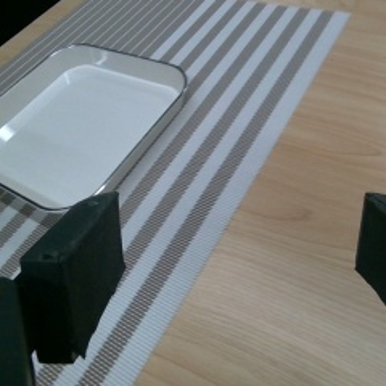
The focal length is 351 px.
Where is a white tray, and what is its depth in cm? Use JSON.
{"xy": [73, 121], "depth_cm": 28.8}
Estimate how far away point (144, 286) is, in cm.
19.7
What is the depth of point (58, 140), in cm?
27.7
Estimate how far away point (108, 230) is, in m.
0.088
